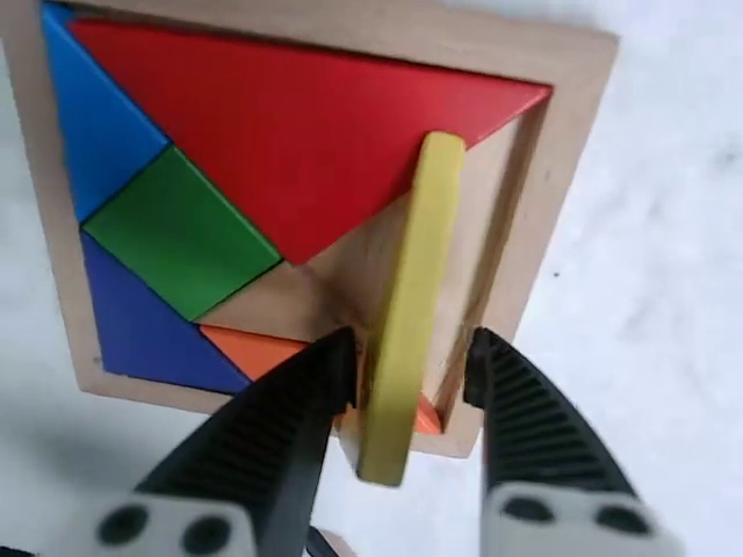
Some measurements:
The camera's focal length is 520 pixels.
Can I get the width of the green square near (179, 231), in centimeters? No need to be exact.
Approximately 3 cm
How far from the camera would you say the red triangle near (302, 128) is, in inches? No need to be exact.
Approximately 4 in
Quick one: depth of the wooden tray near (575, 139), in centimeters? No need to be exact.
Approximately 11 cm
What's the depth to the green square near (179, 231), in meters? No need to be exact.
Approximately 0.12 m
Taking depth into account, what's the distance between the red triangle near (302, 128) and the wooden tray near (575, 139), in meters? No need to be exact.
Approximately 0.06 m
